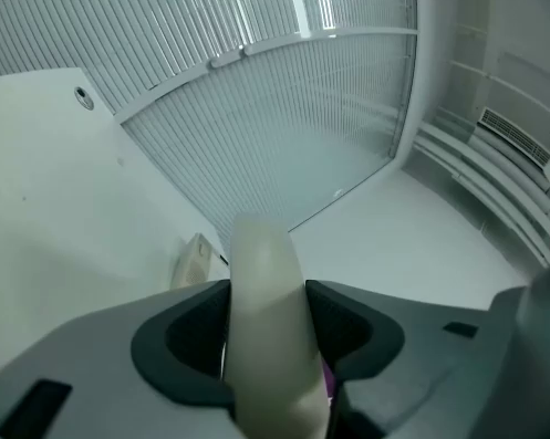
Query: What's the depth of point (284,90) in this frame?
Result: About 20.5 in.
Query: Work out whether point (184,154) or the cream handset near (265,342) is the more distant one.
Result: Point (184,154).
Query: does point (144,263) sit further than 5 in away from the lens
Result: Yes.
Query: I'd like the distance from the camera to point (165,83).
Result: About 12.6 in.
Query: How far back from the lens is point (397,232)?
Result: About 47.5 in.
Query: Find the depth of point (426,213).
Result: About 48.8 in.
